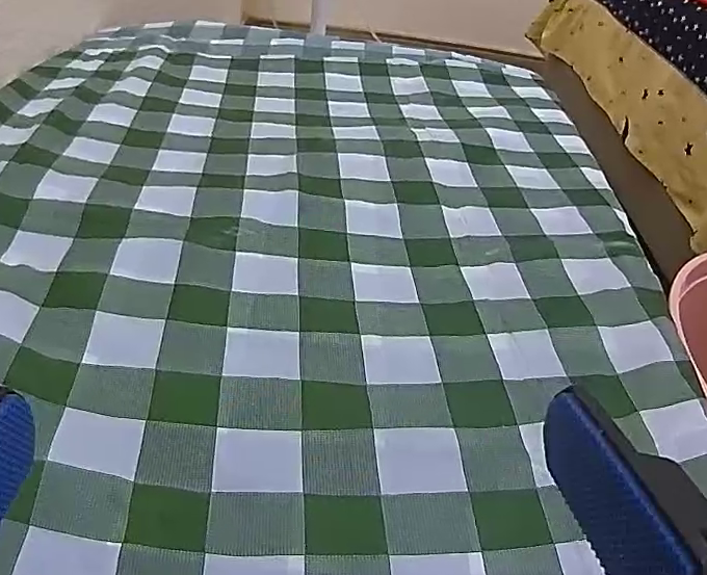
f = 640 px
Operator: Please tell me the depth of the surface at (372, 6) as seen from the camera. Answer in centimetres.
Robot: 154.5 cm
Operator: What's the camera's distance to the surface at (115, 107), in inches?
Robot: 17.5 in
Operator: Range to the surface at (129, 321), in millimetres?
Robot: 277 mm
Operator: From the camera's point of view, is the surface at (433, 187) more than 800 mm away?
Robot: No
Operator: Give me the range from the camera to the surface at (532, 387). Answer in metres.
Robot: 0.275 m
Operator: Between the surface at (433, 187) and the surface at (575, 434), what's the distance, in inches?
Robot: 12.5 in
